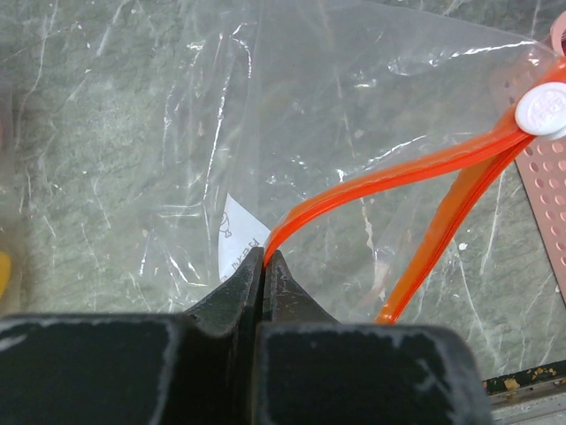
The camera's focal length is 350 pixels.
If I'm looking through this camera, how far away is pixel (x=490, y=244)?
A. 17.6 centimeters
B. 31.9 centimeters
B. 31.9 centimeters
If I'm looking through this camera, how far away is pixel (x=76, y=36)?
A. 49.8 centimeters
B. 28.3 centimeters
B. 28.3 centimeters
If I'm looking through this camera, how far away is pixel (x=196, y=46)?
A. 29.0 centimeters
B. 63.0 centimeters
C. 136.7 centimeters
A. 29.0 centimeters
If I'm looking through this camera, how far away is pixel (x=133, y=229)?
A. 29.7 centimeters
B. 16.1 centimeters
A. 29.7 centimeters
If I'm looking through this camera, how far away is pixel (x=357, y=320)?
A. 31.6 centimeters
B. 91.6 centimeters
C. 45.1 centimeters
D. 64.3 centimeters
A. 31.6 centimeters
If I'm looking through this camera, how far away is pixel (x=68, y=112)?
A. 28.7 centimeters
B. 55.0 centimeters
A. 28.7 centimeters
